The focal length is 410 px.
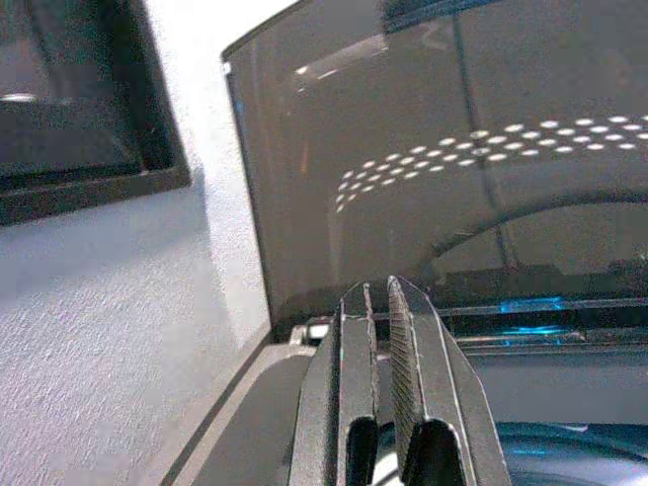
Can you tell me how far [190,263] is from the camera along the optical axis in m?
0.549

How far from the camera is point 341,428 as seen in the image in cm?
6.8

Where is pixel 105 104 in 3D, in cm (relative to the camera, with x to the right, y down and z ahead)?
(-24.7, -15.2, 45.7)

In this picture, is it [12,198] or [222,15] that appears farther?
[222,15]

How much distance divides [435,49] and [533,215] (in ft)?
0.483

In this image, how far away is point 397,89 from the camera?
322 millimetres

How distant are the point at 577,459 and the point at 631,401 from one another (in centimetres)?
11.1

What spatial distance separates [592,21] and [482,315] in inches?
8.89

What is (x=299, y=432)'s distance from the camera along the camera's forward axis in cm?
6.8

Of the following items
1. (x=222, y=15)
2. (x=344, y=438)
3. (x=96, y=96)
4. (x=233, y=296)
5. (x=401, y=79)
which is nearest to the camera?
(x=344, y=438)

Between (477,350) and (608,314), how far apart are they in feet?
0.334

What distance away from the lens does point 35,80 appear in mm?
393

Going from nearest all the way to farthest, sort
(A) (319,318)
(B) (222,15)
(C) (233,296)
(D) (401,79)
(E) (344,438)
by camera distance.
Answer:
(E) (344,438) < (D) (401,79) < (A) (319,318) < (B) (222,15) < (C) (233,296)

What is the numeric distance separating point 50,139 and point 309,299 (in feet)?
0.960

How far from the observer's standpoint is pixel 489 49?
0.299 metres

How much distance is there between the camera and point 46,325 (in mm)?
365

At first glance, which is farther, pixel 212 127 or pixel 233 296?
pixel 233 296

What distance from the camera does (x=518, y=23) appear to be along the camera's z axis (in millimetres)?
291

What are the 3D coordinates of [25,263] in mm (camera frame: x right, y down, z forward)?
(-261, 19, 354)

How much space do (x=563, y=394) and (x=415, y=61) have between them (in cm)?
28.4

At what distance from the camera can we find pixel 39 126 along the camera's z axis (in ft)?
1.271

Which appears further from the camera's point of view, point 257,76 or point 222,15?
point 222,15

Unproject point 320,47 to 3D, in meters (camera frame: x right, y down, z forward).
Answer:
(-0.006, -0.156, 0.329)
